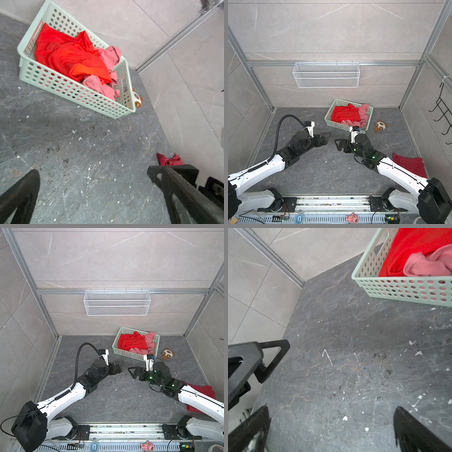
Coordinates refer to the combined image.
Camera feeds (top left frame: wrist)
Is it the case that the mint-green basket near (x=77, y=92) is closer to the camera than the point at (x=162, y=148)? Yes
From the camera's point of view, is the darker crimson t-shirt near (x=169, y=160) or the point at (x=49, y=155) farther away? darker crimson t-shirt near (x=169, y=160)
Give the depth of the bright red t-shirt near (x=70, y=56) relative to the camera. (in mm) Digits only. 343
How far does the camera sit from the point at (x=70, y=158)? (in mm) Digits only. 289
Give the depth of the point at (x=124, y=11) relative to the camera. (in mm) Digits only. 469
What distance is the point at (x=41, y=203) from the camera at? (in mm) Digits only. 222
How far back from the lens is the point at (x=87, y=22)? (in mm) Digits only. 454
